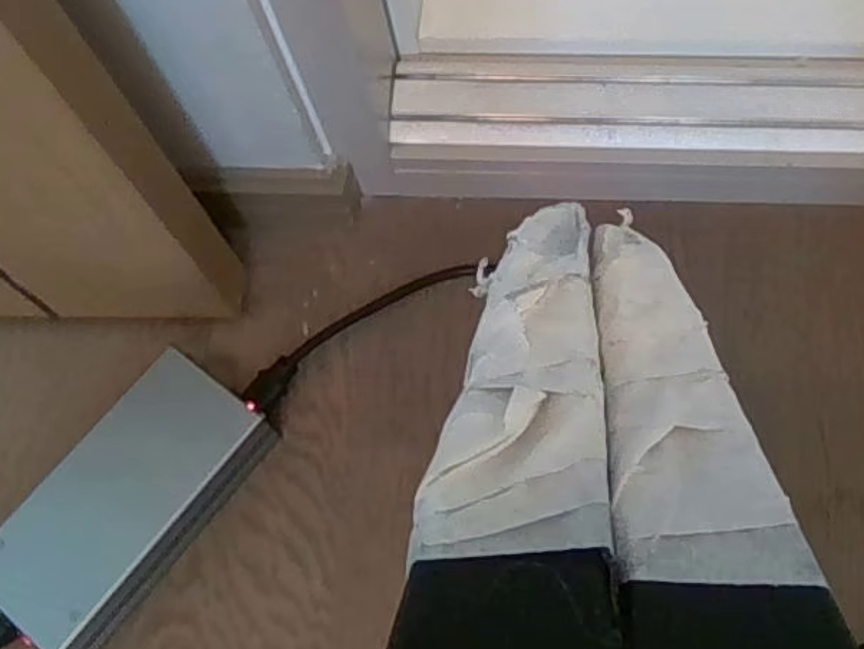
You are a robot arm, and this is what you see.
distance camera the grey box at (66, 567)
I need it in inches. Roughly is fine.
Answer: 26 in
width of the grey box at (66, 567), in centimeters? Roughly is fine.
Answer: 11 cm
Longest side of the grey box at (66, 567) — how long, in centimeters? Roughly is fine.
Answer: 21 cm
